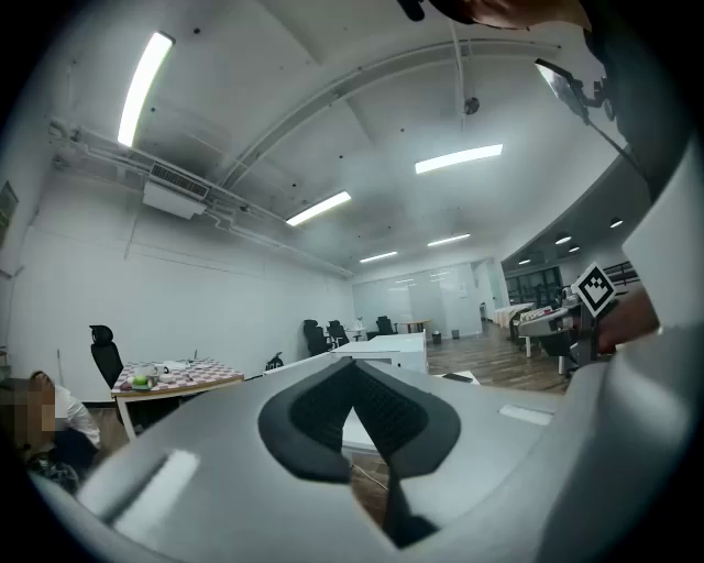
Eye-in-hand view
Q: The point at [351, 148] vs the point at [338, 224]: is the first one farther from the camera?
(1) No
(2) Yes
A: (1) No
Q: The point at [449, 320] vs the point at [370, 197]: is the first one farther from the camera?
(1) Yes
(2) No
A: (1) Yes
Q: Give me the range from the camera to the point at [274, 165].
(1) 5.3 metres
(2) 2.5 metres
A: (2) 2.5 metres
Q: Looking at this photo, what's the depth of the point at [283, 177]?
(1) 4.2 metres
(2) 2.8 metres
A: (2) 2.8 metres
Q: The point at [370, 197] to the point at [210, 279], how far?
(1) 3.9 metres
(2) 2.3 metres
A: (1) 3.9 metres
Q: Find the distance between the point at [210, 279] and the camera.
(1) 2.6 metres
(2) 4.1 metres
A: (1) 2.6 metres
